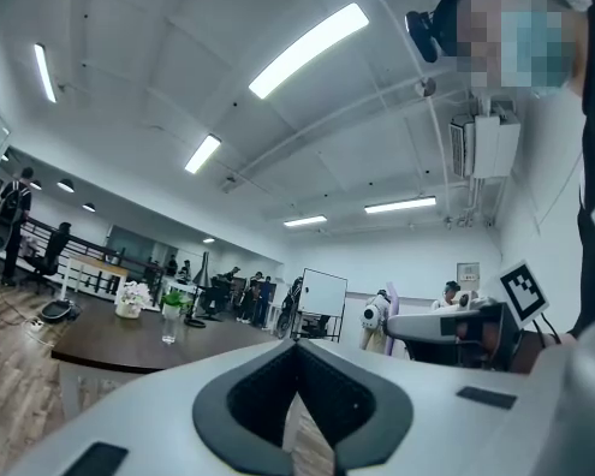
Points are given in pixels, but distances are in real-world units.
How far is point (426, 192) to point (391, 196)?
About 0.66 m, straight-line.

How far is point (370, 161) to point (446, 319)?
About 3.32 m, straight-line.

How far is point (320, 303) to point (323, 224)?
About 2.38 m, straight-line.

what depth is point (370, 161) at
Around 2.95 m.

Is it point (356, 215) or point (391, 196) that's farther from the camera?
I'd go with point (356, 215).

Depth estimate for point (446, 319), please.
0.15 m, roughly.

